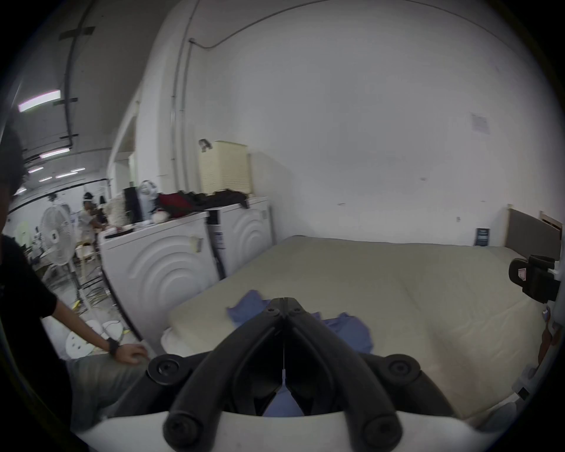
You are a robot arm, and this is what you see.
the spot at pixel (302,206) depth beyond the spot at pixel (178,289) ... 73 cm.
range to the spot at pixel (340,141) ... 112 cm.
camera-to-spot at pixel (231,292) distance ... 68 cm.
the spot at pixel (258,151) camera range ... 146 cm.
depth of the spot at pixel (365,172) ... 110 cm.
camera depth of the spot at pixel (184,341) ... 43 cm.
